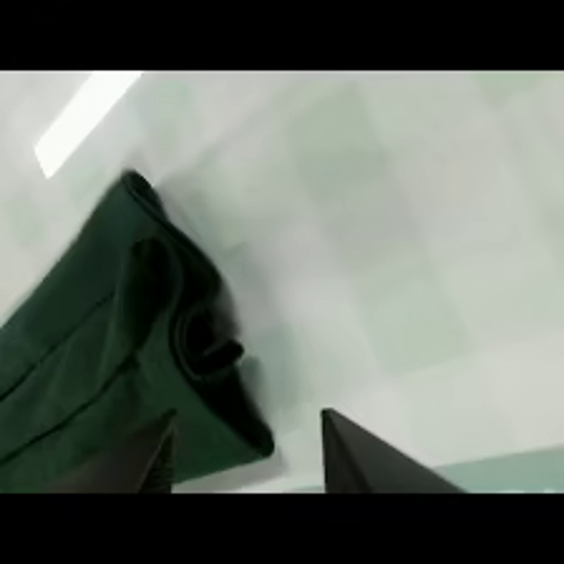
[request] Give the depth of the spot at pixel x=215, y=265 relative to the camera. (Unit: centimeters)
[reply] 29.8 cm from the camera.
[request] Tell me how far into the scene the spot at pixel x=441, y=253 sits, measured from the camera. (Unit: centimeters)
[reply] Depth: 22.1 cm.
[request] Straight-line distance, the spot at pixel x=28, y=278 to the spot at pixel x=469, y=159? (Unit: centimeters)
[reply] Just about 31.5 cm.
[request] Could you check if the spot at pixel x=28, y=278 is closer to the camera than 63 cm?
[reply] Yes
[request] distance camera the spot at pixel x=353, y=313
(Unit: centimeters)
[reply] The camera is 25.3 cm from the spot at pixel x=353, y=313.
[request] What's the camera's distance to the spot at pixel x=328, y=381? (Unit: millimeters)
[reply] It's about 269 mm away.
